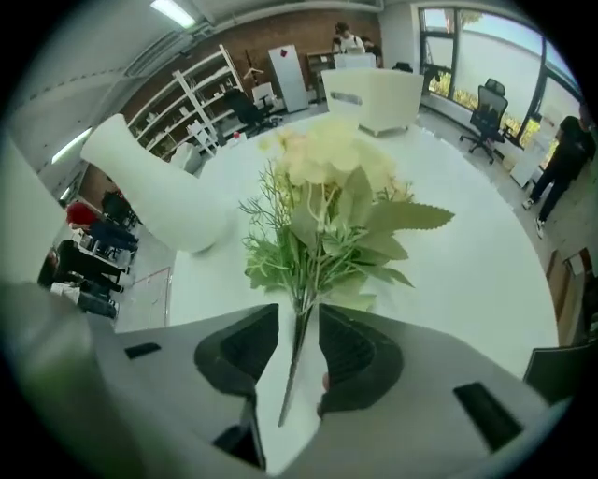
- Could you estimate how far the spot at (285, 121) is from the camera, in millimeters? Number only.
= 2376
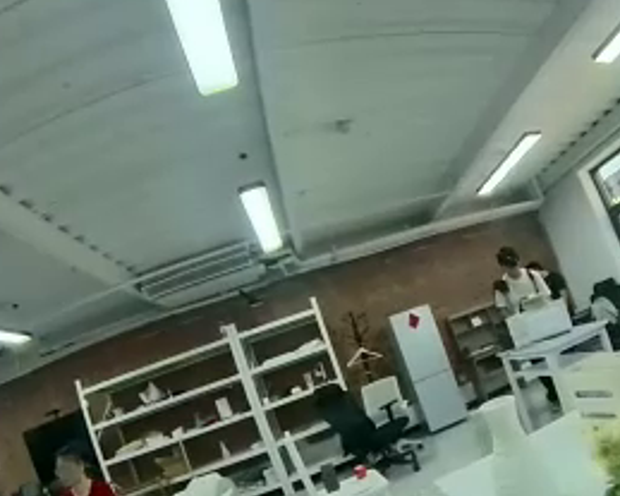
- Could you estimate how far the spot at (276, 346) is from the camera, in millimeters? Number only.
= 4339
